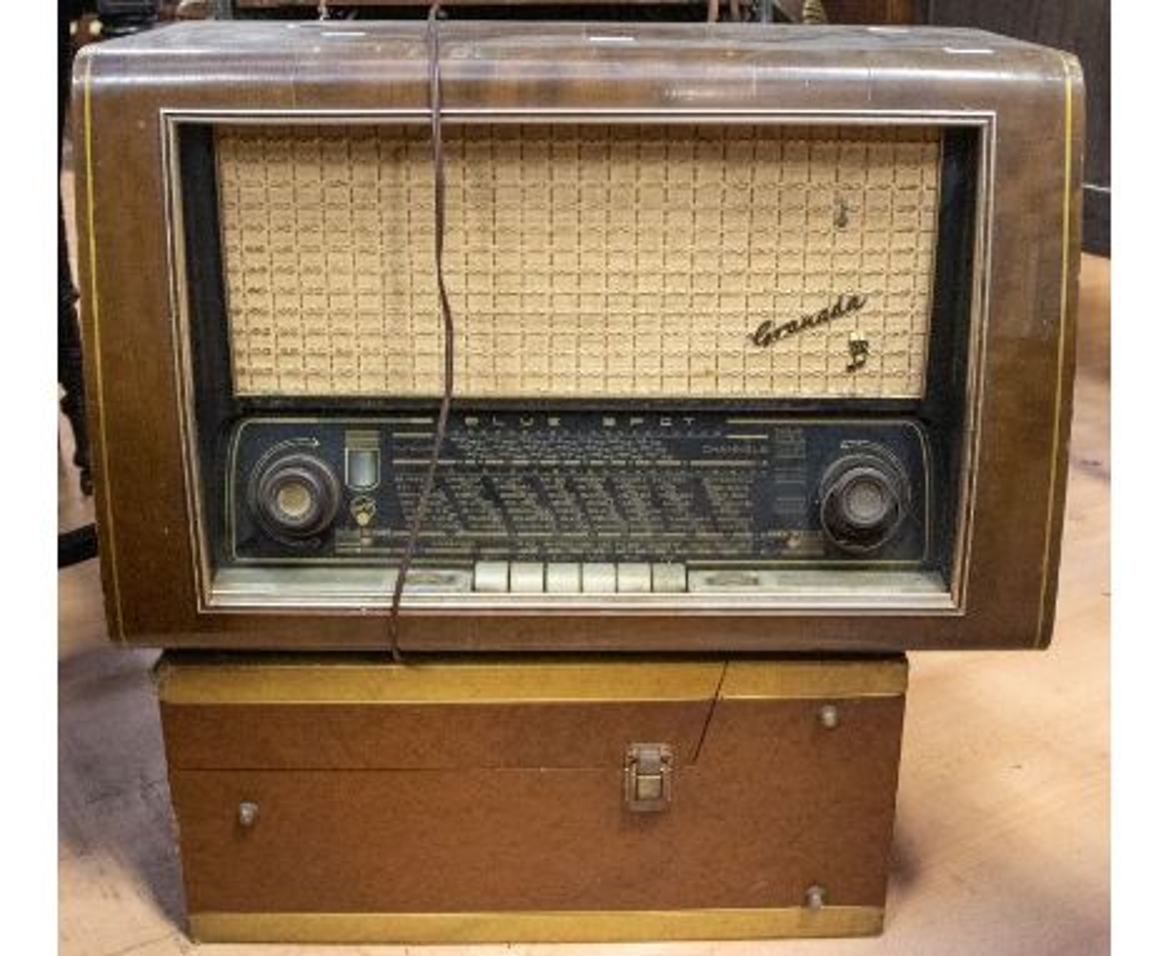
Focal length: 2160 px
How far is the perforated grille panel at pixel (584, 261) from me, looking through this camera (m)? 1.25 meters
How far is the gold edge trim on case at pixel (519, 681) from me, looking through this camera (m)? 1.30 meters
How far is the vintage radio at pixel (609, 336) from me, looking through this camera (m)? 1.26 meters
